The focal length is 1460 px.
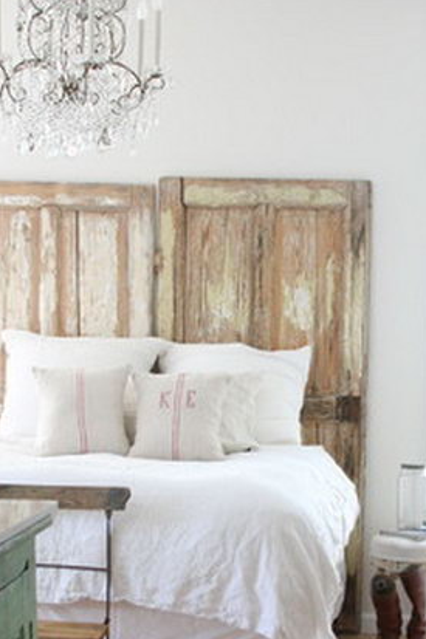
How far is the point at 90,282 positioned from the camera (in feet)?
21.1

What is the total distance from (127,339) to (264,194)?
2.84ft

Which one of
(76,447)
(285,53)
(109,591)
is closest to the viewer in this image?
(109,591)

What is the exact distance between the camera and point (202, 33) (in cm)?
640

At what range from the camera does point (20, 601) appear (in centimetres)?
268

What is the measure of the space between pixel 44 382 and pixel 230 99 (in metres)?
1.61

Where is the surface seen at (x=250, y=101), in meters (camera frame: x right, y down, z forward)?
(0.16, -0.94, 6.39)

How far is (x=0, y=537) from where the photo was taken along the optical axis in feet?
8.11

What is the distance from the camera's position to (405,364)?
6294 millimetres

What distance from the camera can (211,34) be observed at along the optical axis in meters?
6.40

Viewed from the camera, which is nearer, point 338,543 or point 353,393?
point 338,543

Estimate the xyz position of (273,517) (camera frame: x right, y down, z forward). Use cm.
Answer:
(18, 60, 436)

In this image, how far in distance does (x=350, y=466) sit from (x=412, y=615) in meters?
0.78

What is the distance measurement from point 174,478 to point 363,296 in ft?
6.46

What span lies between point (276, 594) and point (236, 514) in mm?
270

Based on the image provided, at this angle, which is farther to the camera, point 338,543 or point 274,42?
point 274,42

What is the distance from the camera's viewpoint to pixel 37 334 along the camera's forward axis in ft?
20.8

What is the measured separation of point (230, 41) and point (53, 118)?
65.8 inches

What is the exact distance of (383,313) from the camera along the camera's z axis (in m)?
6.31

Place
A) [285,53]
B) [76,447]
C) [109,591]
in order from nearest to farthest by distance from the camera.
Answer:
[109,591] → [76,447] → [285,53]

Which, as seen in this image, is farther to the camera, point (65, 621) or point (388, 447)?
point (388, 447)

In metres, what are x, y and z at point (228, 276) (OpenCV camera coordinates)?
(0.07, -0.19, 6.35)

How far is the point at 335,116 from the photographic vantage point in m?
6.35
